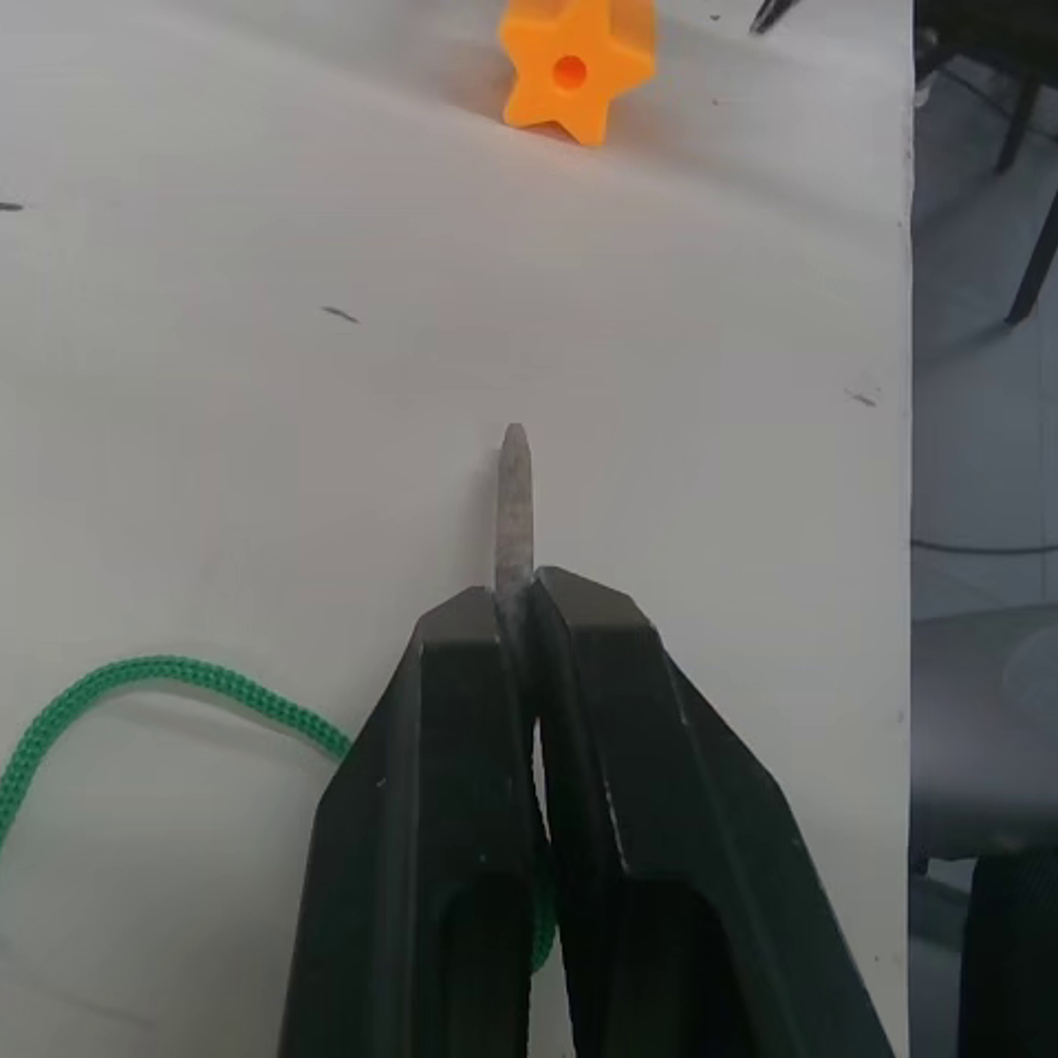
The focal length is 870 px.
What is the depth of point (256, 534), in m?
0.123
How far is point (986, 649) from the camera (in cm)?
31.0
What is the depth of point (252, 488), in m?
0.127
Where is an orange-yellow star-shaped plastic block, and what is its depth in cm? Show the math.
Location: (578, 54)
Endpoints: (516, 72), (653, 72)
Size in the image = 653 - 516 = 137 px
Actual size: about 2.9 cm
Depth = focal length * actual size / size in the image = 870 * 2.9 / 137 = 18.4 cm
